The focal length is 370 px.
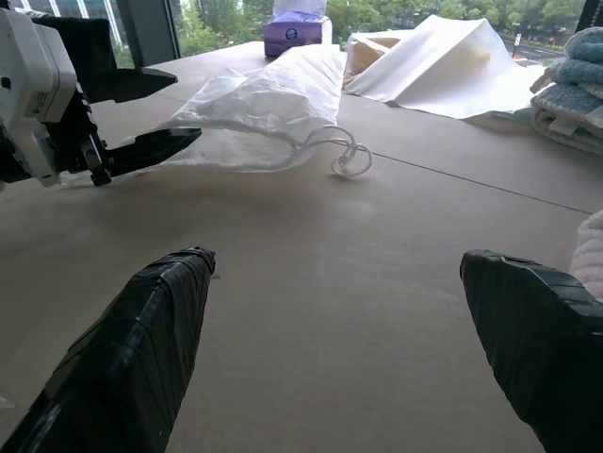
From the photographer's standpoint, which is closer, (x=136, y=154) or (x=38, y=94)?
(x=38, y=94)

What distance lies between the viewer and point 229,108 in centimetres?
29.5

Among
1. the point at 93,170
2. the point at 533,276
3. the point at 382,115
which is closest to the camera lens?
the point at 533,276

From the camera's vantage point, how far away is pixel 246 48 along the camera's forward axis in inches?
31.29

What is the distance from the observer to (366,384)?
0.166 m

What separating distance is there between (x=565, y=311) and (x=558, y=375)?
0.036 feet

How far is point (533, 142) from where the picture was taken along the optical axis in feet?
1.228

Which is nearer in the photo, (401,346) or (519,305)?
(519,305)

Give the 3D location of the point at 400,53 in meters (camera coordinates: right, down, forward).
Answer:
(0.148, -0.249, 0.528)

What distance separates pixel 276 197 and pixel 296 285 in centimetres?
10.0

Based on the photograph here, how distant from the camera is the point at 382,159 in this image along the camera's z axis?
0.348 meters

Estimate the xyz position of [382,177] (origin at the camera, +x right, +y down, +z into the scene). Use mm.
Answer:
(74, -43, 319)

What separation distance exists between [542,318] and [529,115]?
0.381 m

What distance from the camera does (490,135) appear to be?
38.8 centimetres

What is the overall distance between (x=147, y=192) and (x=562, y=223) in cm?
31.6

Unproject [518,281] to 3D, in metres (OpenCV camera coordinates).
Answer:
(0.045, 0.011, 0.076)

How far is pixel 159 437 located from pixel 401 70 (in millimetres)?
537

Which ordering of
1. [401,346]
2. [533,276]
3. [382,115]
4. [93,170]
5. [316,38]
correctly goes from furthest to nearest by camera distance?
[316,38] > [382,115] > [93,170] > [401,346] > [533,276]

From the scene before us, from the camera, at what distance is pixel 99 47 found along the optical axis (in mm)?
261

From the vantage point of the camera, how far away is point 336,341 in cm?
18.6

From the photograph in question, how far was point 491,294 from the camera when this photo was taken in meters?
0.085

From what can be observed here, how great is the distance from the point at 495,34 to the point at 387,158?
328 millimetres

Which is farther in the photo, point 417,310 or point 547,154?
point 547,154
